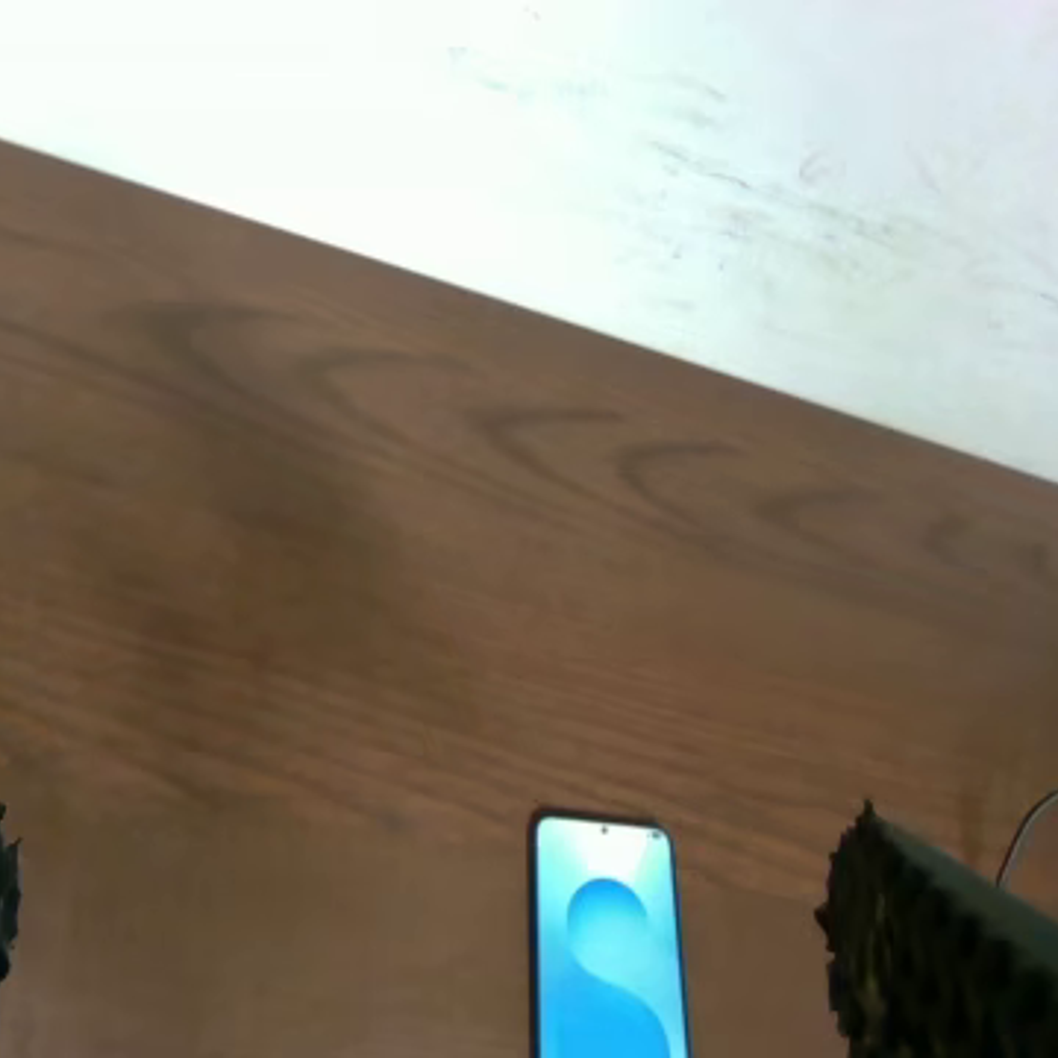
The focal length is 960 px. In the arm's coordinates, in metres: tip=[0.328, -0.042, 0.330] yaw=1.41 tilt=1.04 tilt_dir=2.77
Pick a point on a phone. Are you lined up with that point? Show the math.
Phone: at (603, 871)
Going straight down, the gripper lands at: (127, 1042)
Offset right in the picture ~ 0.207 m
Offset up in the picture ~ 0.078 m
Picture right, in the arm's axes = (cos(yaw), sin(yaw)) = (cos(1.41), sin(1.41)) = (0.160, 0.987)
Picture up, in the arm's axes = (-sin(yaw), cos(yaw)) = (-0.987, 0.160)
Move = offset right * picture right + offset up * picture up = 0.207 * (0.160, 0.987) + 0.078 * (-0.987, 0.160) = (-0.044, 0.217) m
New position = tip + move = (0.328, -0.042) + (-0.044, 0.217) = (0.284, 0.175) m
Distance to move = sqrt((-0.044)**2 + 0.217**2) = 0.221 m
Lined up (within 0.02 m)? 0.221 >= 0.02, so no
